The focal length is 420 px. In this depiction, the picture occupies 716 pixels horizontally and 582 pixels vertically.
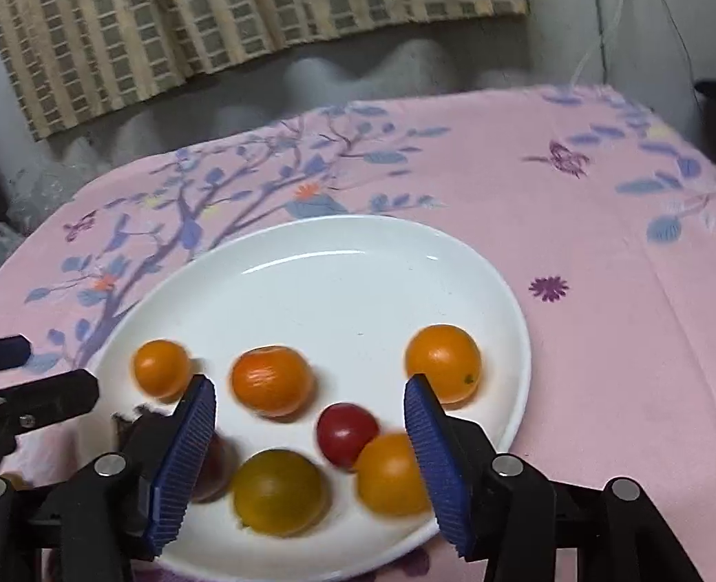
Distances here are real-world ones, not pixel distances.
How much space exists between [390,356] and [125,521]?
0.188 m

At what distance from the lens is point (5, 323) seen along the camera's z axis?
0.353 m

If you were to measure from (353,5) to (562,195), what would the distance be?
0.709 meters

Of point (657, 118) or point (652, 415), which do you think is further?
point (657, 118)

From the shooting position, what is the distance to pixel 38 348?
0.311 m

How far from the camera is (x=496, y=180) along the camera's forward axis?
14.45 inches

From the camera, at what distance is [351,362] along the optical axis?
0.242 m

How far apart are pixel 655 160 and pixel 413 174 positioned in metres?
0.249

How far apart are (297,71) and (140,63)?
38.2 centimetres

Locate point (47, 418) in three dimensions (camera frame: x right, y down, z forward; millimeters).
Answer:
(-112, 48, 119)

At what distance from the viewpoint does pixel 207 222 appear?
0.414 metres

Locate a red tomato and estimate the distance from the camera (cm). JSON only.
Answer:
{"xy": [345, 431], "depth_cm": 17.8}

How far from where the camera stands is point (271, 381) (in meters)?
0.200

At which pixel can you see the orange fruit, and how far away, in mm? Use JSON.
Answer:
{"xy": [388, 474], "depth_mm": 143}

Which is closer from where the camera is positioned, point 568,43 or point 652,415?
point 652,415

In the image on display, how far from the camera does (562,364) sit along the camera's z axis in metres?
0.207

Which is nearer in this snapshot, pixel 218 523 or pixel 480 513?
pixel 480 513

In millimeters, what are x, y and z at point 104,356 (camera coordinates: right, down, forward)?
(-164, 45, 240)

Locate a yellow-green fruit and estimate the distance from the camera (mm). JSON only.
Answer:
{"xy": [279, 491], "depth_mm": 151}

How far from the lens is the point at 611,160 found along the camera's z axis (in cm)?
35.1

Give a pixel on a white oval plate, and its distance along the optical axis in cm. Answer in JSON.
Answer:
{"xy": [343, 283], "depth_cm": 29.2}
